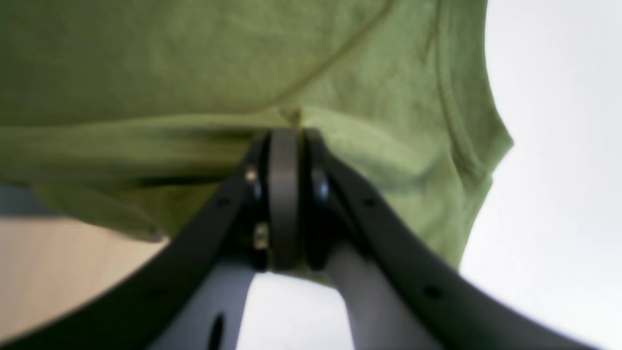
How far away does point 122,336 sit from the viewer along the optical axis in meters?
0.05

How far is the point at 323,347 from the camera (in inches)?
7.24

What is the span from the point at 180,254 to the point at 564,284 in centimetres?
18.6

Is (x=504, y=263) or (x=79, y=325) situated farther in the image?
(x=504, y=263)

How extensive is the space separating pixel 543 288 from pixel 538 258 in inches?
0.58

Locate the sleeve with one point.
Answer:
(290, 117)

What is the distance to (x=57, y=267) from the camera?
0.677 feet

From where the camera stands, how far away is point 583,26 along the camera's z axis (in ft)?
0.60

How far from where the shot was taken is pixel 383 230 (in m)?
0.07

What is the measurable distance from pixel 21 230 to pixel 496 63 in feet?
0.99

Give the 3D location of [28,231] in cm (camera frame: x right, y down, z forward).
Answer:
(-18.4, 3.7, 21.2)

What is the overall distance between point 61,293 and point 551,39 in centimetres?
31.8

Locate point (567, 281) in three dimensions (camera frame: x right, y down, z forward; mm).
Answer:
(125, 52, 171)

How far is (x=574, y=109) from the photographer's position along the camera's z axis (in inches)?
7.01

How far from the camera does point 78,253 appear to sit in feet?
0.67

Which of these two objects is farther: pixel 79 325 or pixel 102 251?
pixel 102 251

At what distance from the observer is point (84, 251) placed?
0.673 ft
